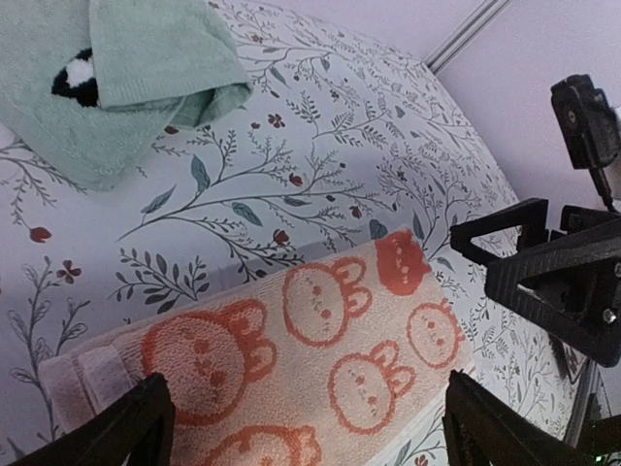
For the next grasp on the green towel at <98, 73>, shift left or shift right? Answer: left
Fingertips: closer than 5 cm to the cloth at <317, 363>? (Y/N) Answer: N
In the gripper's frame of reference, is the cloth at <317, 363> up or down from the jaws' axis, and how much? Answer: 4.9 cm down
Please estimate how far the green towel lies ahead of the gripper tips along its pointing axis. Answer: 12.2 cm
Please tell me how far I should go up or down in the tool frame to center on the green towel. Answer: 10.4 cm up
